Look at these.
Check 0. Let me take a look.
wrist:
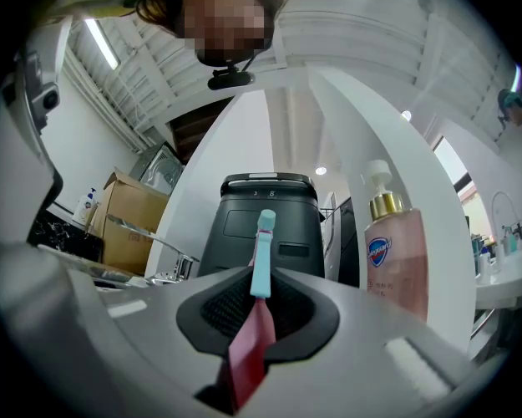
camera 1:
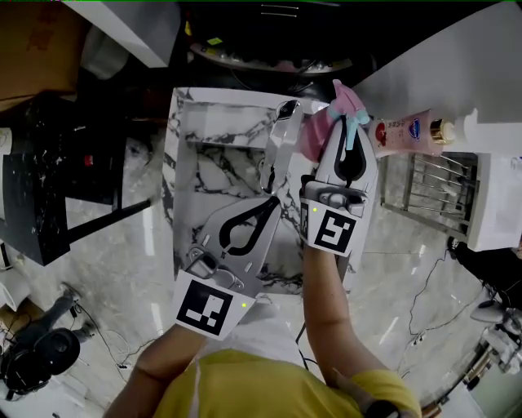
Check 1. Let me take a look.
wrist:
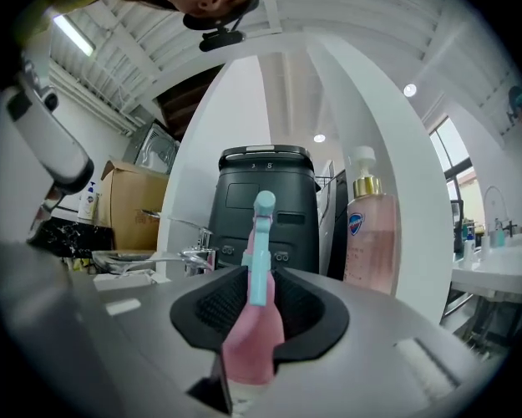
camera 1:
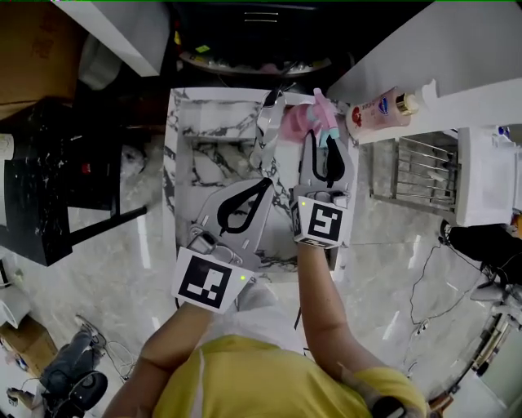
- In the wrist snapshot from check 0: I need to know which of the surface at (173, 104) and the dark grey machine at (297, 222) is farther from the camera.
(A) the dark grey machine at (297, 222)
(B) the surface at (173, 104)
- (B)
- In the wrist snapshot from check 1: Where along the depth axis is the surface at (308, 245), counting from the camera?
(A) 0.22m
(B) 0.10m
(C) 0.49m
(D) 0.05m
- (C)
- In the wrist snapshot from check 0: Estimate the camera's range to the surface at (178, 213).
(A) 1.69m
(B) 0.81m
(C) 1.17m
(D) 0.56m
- (D)
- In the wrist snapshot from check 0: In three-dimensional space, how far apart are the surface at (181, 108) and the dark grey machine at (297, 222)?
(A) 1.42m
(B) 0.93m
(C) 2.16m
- (C)
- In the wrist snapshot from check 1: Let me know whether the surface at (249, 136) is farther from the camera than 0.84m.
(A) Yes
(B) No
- (A)
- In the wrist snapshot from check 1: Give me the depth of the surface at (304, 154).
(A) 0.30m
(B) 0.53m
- (B)
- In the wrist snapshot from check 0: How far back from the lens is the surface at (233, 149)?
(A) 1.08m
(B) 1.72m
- (A)
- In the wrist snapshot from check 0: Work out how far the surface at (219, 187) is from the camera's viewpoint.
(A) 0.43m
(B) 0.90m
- (B)
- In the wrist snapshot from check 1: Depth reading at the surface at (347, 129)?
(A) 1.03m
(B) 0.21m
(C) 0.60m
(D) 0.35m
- (D)
